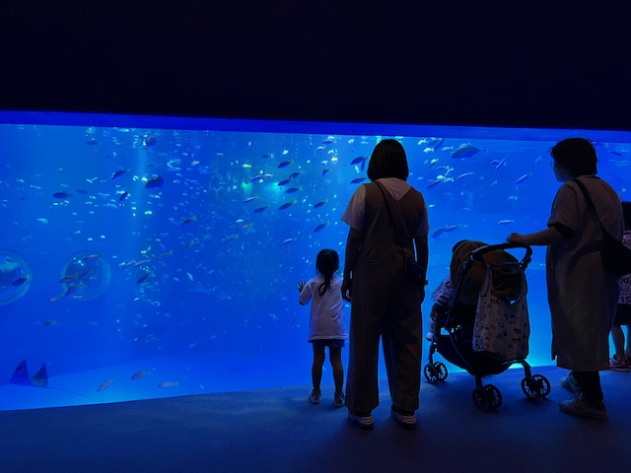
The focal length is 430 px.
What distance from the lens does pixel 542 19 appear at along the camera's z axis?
10.7 feet

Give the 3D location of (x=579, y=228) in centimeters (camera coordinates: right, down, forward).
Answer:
(166, -5, 270)

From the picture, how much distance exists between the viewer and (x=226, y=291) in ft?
59.1

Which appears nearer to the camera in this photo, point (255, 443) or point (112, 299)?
point (255, 443)

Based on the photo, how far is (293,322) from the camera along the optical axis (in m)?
16.6

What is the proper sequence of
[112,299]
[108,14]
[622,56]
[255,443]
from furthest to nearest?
[112,299]
[622,56]
[108,14]
[255,443]

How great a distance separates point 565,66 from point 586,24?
0.39m

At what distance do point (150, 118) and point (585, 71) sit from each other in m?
3.22

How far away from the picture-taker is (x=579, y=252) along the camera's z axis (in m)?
2.69

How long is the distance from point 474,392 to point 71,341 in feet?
52.4

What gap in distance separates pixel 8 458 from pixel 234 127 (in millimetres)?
2311

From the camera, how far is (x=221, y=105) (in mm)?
2848

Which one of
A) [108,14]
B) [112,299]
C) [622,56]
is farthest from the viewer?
[112,299]

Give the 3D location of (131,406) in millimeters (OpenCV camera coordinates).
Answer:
(-1303, 1205, 3053)

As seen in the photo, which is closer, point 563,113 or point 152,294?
point 563,113

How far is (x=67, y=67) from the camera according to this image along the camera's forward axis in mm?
2695

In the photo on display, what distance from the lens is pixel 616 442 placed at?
2.33 m

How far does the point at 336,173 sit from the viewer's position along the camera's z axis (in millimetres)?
16234

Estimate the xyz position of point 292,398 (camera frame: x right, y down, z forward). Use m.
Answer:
(-0.18, 1.24, 3.30)

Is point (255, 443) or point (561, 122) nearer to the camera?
point (255, 443)

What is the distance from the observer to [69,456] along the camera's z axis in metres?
2.16

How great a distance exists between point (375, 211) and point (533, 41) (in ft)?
6.57

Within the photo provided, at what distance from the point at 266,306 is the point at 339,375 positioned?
1429cm
